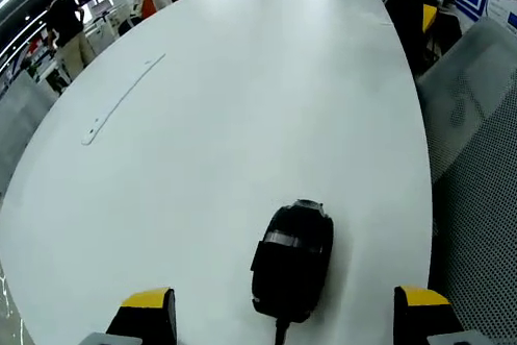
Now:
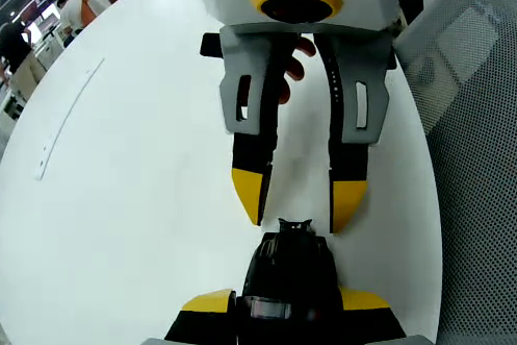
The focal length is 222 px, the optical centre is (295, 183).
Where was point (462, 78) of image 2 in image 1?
[478, 122]
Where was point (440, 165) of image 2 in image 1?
[450, 196]
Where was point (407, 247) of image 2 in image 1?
[409, 257]
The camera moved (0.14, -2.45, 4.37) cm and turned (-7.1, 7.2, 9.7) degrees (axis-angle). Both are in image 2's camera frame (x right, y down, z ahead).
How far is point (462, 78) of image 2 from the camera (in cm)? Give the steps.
In image 1: (478, 122)
Lens distortion: too large to triangulate
Depth by eye ~ 18.8 cm
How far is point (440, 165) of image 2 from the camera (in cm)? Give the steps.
In image 1: (450, 196)
Lens distortion: too large to triangulate
Depth by eye ~ 21.8 cm
